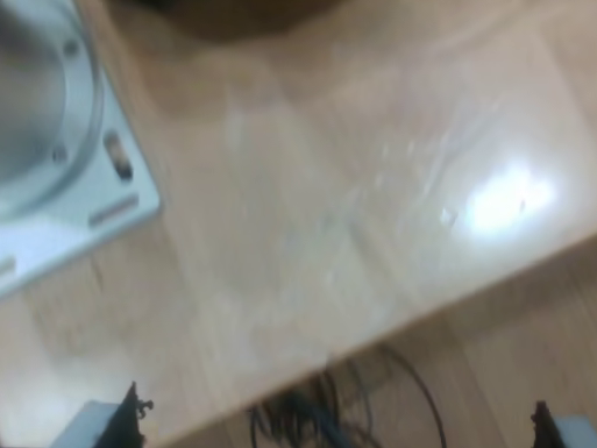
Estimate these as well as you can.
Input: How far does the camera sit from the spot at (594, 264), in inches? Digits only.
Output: 43.5
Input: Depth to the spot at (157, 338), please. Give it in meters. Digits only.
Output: 0.388
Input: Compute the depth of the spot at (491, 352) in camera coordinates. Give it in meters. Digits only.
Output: 1.113
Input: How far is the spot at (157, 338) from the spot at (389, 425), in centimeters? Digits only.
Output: 81.4
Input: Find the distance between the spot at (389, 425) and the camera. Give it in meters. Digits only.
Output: 1.127
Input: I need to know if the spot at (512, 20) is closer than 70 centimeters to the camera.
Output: Yes.
